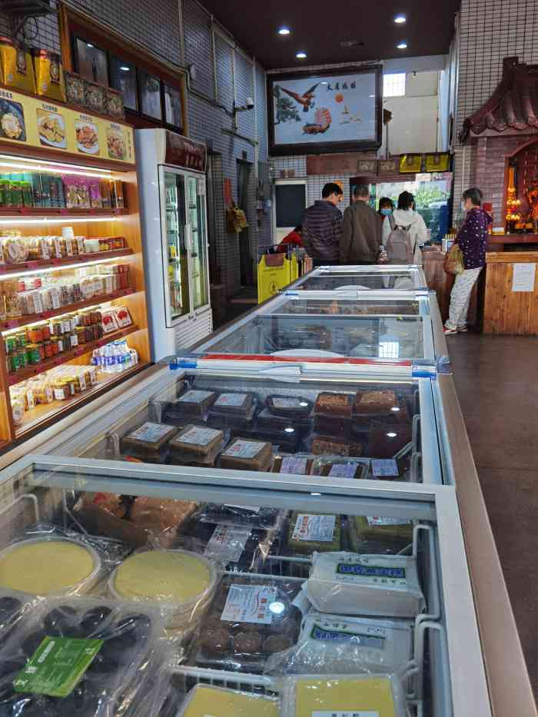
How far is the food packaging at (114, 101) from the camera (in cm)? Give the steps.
Edges: (113, 89), (115, 119)
Real size ≈ 22.9 cm
Apparent size = √((115 - 113)² + (119 - 89)²) = 30 px
Focal length ≈ 600 px
Depth = focal length × real size / apparent size = 600 × 22.9 / 30 = 458.0 cm
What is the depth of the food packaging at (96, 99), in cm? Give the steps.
Edges: (84, 80), (103, 113)
Real size ≈ 27.8 cm
Apparent size = √((103 - 84)² + (113 - 80)²) = 38 px
Depth = focal length × real size / apparent size = 600 × 27.8 / 38 = 438.9 cm
